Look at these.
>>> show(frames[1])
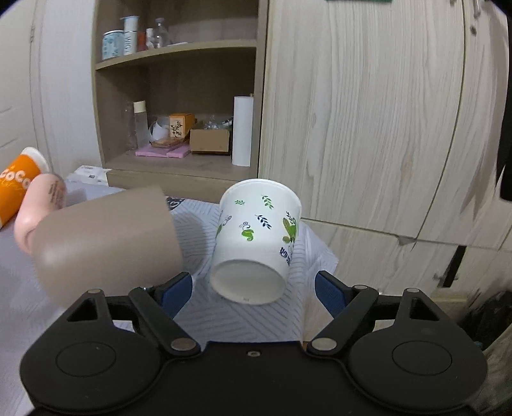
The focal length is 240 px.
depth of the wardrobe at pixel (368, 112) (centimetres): 34.6
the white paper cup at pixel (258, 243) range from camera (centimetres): 14.4
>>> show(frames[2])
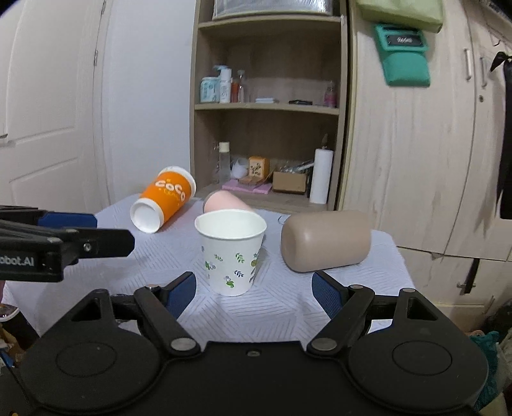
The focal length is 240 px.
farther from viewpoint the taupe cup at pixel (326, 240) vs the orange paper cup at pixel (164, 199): orange paper cup
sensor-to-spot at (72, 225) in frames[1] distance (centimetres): 11.6
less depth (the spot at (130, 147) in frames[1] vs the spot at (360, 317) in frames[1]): spot at (360, 317) in frames[1]
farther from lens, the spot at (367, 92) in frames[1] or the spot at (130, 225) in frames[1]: spot at (367, 92) in frames[1]
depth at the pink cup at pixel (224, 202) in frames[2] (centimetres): 35.2
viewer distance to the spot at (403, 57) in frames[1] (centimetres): 27.1
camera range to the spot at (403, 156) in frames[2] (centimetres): 51.2
